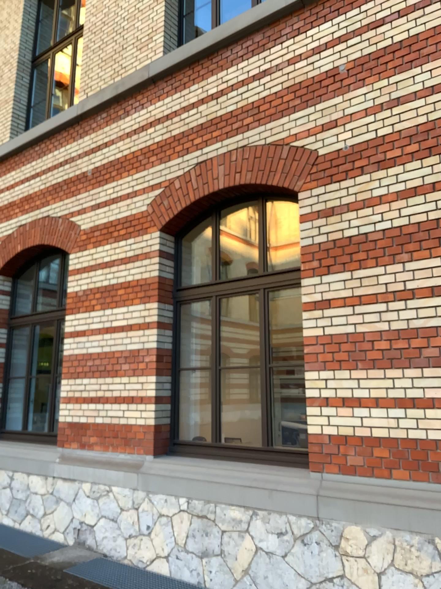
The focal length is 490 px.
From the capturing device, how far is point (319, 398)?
393 cm

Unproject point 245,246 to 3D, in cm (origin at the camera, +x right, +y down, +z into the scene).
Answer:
(26, -42, 495)

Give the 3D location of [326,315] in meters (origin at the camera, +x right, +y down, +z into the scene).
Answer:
(0.87, 0.22, 4.02)

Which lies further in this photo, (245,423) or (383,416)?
(245,423)

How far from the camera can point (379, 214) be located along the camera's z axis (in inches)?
153

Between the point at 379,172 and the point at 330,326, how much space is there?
1.29 metres

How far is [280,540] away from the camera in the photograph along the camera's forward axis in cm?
380

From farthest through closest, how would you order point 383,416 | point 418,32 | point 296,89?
point 296,89 → point 418,32 → point 383,416

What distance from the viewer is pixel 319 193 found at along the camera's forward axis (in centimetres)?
424

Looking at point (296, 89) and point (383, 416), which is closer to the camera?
point (383, 416)

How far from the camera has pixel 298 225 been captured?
4301mm

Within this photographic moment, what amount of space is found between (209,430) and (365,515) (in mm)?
1760

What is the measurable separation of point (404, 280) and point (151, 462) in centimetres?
291

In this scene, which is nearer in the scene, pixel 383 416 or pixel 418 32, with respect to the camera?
pixel 383 416

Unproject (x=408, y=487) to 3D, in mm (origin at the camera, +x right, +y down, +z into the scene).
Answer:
(1289, 1357, 3338)

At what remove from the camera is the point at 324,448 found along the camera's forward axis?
12.6 ft

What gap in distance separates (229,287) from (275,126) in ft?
5.28

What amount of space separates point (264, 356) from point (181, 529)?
1713 millimetres

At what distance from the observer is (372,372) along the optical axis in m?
3.70

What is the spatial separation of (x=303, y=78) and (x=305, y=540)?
3.97 metres

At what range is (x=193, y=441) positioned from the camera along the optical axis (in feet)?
15.9

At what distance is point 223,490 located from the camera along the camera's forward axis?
420 cm

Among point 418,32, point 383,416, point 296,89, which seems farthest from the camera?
point 296,89
